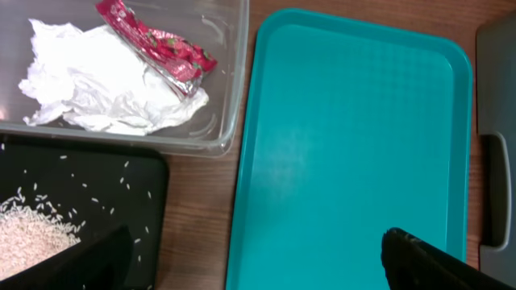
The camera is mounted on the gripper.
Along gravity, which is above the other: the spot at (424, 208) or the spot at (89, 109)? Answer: The spot at (89, 109).
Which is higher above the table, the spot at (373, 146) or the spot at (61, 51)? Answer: The spot at (61, 51).
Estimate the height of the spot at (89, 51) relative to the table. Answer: 2.9 cm.
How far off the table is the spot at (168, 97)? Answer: 1.5 cm.
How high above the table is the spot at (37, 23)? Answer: 2.2 cm.
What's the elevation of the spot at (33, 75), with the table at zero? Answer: 2.3 cm.
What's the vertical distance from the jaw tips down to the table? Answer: 22.6 cm.
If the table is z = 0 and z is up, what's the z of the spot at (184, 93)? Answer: 2.5 cm.
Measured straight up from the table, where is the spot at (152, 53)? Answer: 4.1 cm.
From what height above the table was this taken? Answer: 32.3 cm.
